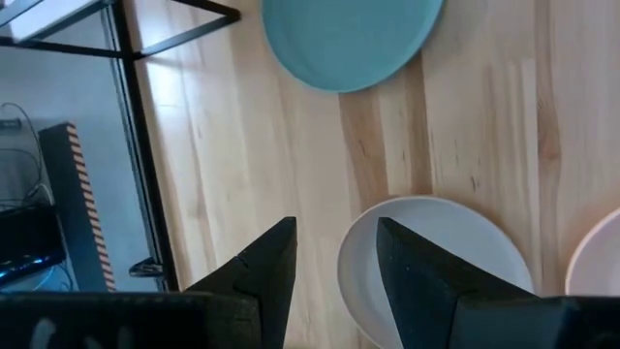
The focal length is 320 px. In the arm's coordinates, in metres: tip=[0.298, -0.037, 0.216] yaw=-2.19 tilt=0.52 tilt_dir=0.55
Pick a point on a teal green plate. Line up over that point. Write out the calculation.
Teal green plate: pixel (343, 42)
Going straight down, the gripper lands at: (432, 165)
Offset right in the picture ≈ -0.092 m
Offset up in the picture ≈ 0.124 m
Picture right, in the arm's axes = (cos(yaw), sin(yaw)) = (cos(-2.19), sin(-2.19)) = (-0.580, -0.814)
Picture up, in the arm's axes = (-sin(yaw), cos(yaw)) = (0.814, -0.580)
Move = offset right * picture right + offset up * picture up = -0.092 * (-0.580, -0.814) + 0.124 * (0.814, -0.580) = (0.154, 0.003) m
Goal = tip + move = (0.298, -0.037) + (0.154, 0.003) = (0.452, -0.034) m
Distance to move = sqrt(0.154^2 + 0.003^2) = 0.154 m
Lined up before moving (within 0.02 m)? 0.154 >= 0.02, so no
